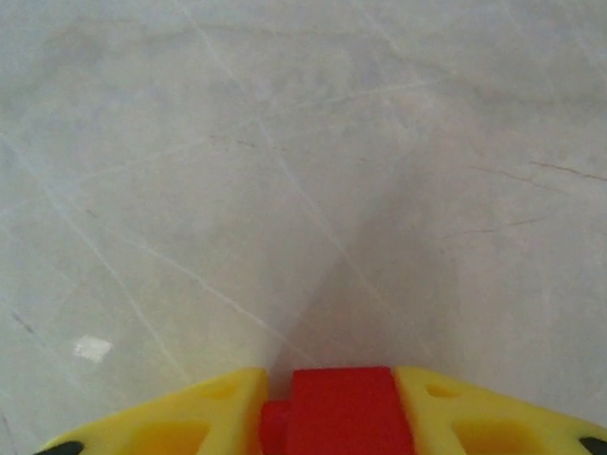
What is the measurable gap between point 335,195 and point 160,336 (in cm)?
4.3

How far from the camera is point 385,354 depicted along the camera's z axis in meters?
0.094

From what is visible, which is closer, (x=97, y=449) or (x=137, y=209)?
(x=97, y=449)

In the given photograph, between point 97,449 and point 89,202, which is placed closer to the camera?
point 97,449

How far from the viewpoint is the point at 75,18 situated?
0.079m

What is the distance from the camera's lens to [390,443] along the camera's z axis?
0.070 m

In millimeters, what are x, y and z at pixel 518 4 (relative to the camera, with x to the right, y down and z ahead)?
(38, -39, 79)

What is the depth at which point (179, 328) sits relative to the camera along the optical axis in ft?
0.301

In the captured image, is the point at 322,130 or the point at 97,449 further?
the point at 322,130

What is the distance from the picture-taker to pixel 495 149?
85 millimetres

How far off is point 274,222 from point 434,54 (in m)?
0.041

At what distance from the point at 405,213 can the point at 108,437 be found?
0.059m

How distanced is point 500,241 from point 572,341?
2.7 centimetres

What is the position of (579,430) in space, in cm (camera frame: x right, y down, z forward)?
(3.8, 2.8, 6.4)

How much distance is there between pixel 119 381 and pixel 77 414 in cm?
1.1

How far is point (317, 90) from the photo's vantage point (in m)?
0.082

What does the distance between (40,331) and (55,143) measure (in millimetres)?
36

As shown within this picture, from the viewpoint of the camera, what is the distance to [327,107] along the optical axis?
0.083m

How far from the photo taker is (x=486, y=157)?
0.280 ft

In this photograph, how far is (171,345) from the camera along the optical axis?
92 millimetres

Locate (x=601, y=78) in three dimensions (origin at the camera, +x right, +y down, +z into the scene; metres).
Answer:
(0.055, -0.027, 0.082)
